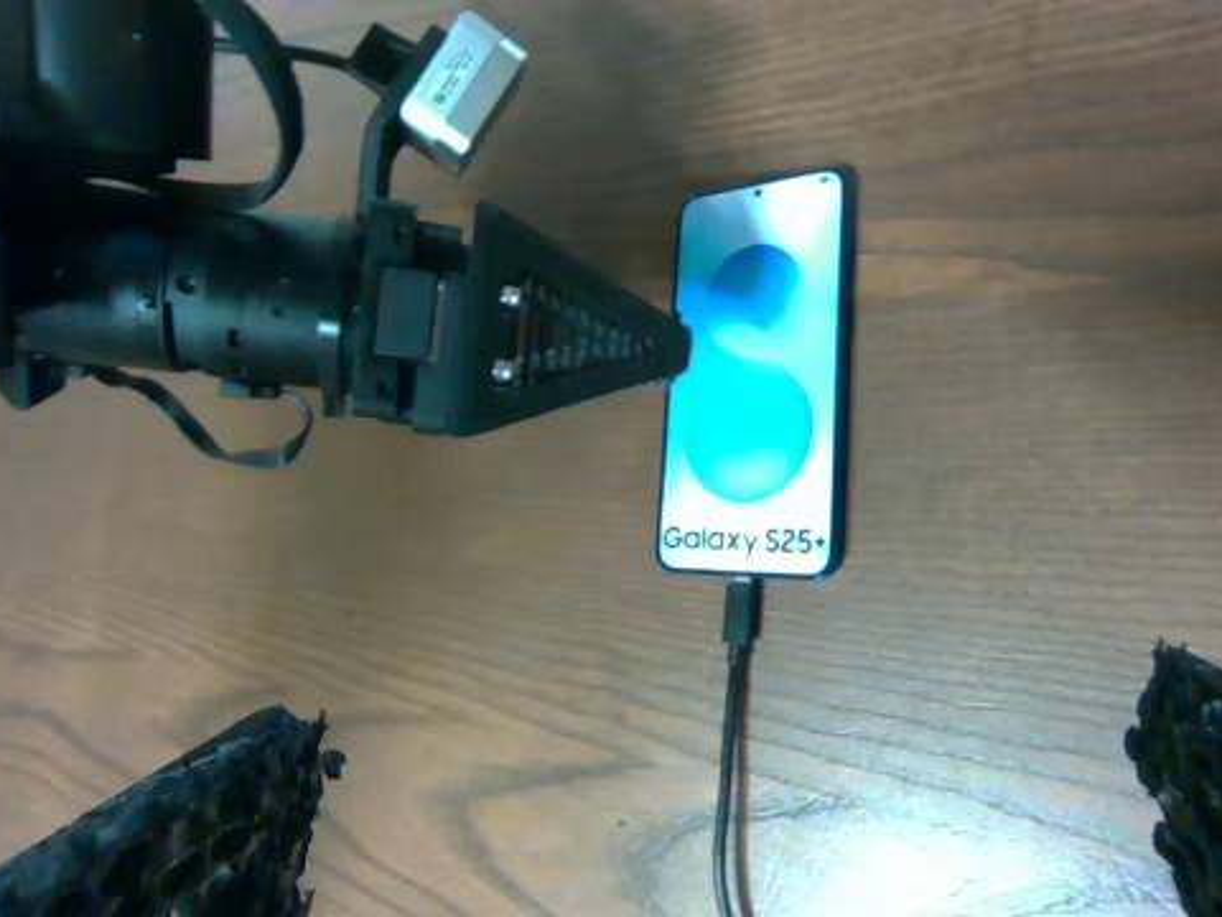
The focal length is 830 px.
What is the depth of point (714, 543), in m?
0.318
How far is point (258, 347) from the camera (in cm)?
24.7
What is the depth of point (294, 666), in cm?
43.5
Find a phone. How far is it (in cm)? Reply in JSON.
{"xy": [757, 436], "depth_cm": 31.6}
